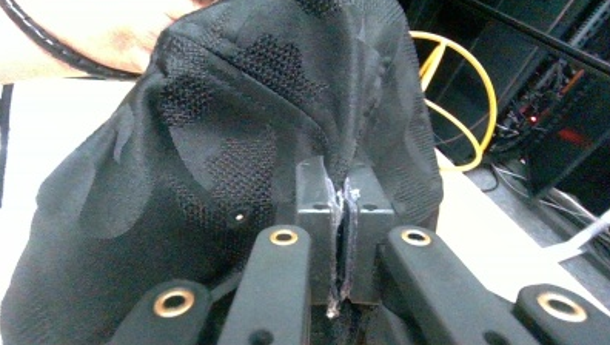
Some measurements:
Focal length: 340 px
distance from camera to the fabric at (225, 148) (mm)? 106 millimetres
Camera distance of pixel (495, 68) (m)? 1.46 metres
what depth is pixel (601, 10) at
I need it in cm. 167 centimetres
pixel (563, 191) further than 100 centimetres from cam yep
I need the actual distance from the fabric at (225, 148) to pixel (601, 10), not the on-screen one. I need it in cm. 229 centimetres
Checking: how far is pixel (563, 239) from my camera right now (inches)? 66 inches
